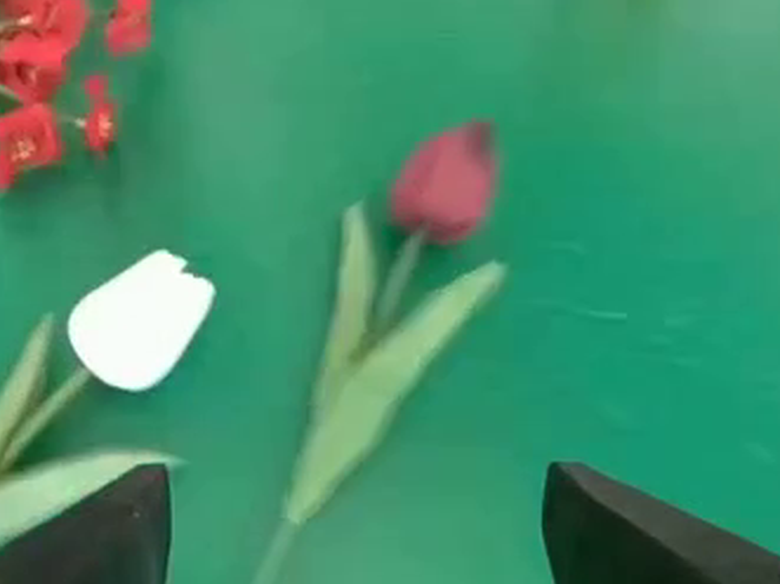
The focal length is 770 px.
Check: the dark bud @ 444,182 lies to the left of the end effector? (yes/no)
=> no
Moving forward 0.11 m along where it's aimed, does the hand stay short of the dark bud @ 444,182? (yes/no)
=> yes
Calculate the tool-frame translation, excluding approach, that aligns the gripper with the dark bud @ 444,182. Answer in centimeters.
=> 4.6 right, then 2.3 up
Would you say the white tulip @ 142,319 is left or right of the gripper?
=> left
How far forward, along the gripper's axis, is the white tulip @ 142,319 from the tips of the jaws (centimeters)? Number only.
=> 14.3
